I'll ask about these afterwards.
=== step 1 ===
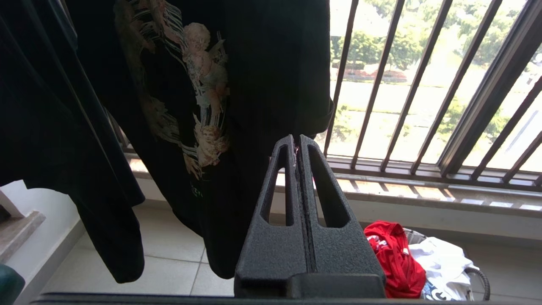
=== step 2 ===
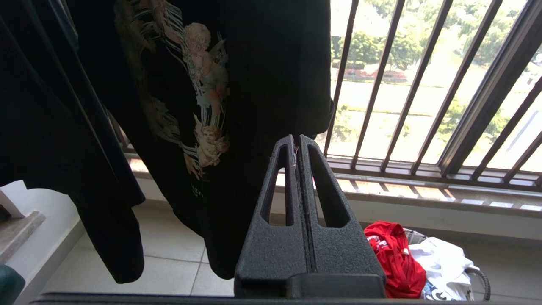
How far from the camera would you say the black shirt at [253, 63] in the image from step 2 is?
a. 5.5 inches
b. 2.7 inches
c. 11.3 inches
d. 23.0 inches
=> c
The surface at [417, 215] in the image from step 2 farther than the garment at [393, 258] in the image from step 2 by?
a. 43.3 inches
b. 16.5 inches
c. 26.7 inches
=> b
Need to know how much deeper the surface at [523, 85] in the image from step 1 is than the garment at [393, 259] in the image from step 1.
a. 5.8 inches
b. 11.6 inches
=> a
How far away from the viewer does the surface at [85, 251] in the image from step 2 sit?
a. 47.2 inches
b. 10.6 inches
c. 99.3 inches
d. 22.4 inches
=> a
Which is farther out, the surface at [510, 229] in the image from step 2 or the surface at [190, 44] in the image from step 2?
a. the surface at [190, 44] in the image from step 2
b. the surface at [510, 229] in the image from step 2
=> b
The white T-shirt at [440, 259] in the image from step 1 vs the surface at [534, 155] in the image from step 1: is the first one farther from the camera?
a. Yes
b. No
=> b
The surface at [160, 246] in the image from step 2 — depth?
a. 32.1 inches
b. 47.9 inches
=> b
